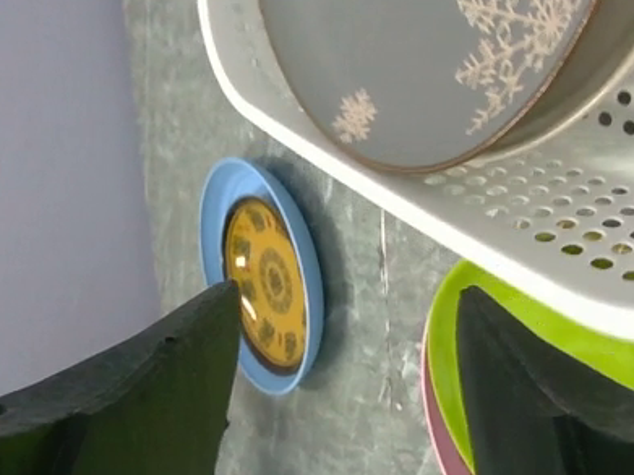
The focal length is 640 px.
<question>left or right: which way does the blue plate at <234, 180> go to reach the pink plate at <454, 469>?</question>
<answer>Right</answer>
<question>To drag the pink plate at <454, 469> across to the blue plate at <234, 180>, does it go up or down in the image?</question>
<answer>Up</answer>
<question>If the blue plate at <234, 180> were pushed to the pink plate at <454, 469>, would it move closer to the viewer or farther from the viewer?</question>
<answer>Closer</answer>
